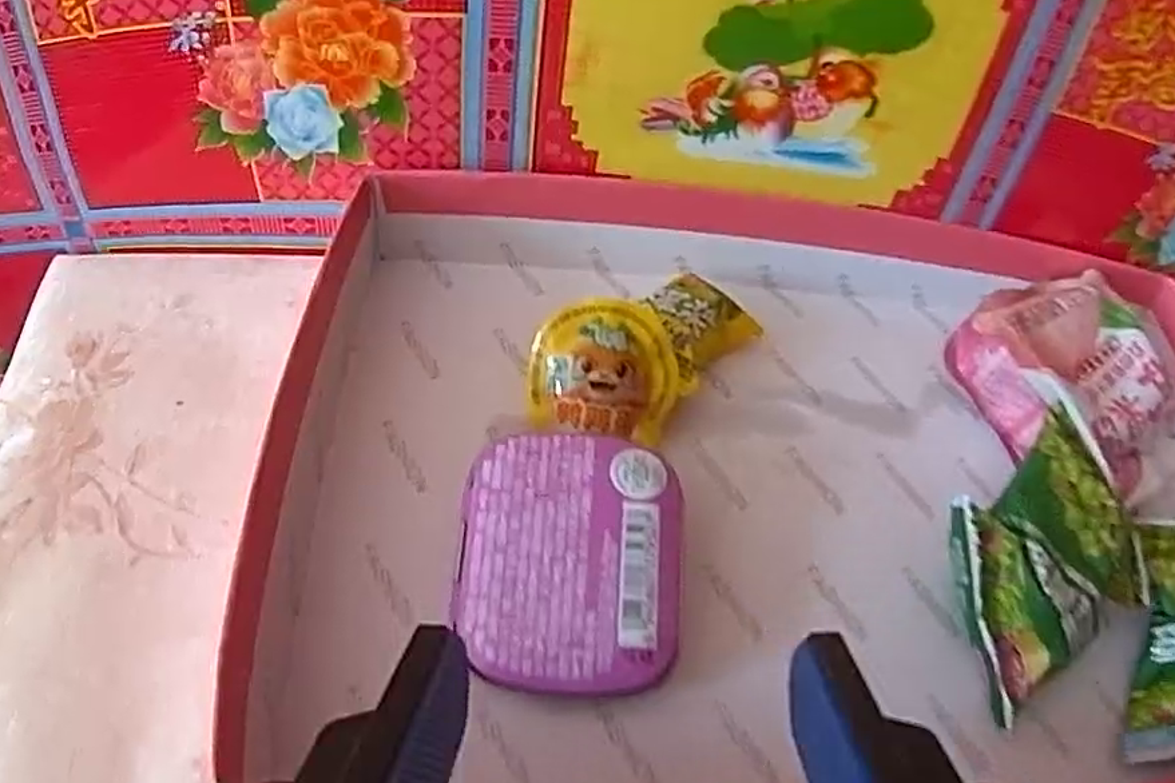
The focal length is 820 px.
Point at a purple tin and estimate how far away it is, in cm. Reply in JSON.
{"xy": [564, 601], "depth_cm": 16.5}
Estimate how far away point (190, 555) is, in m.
0.178
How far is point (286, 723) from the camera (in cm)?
15.5
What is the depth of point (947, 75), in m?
0.197
